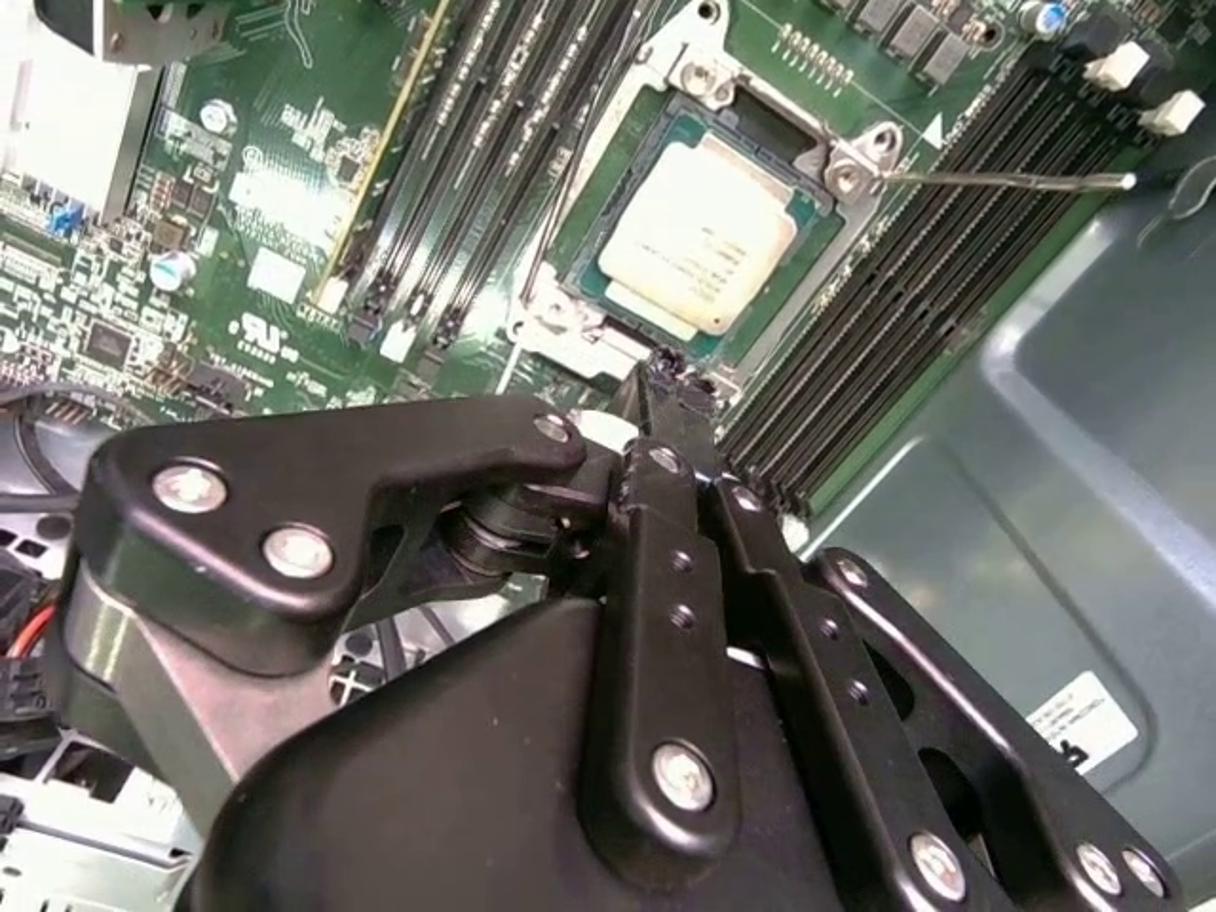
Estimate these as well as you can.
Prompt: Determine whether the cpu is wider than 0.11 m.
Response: Nope.

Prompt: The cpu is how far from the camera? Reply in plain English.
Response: That's 0.198 m.

